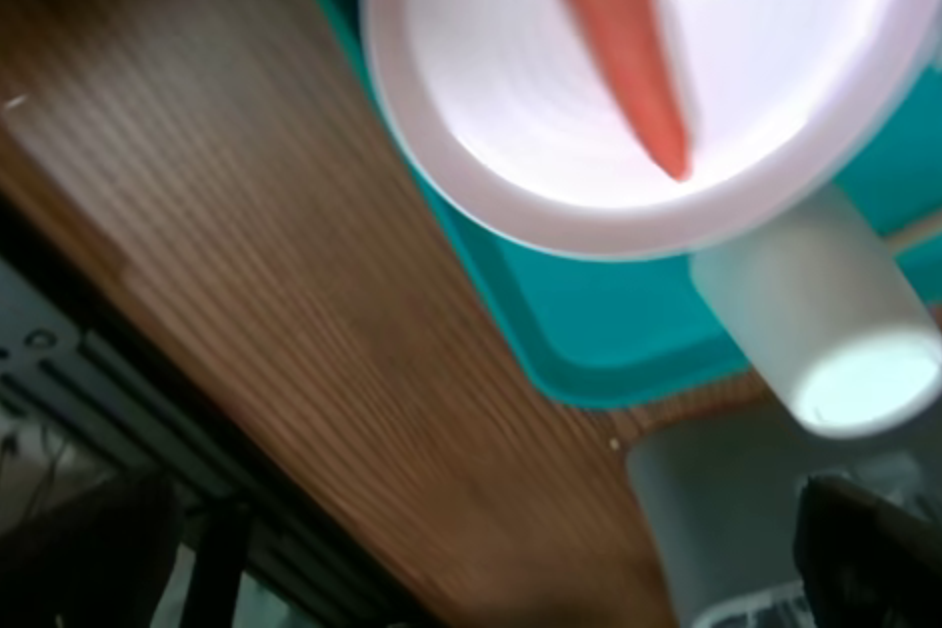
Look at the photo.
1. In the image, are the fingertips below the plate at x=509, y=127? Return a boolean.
true
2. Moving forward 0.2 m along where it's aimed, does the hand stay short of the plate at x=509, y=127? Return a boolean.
false
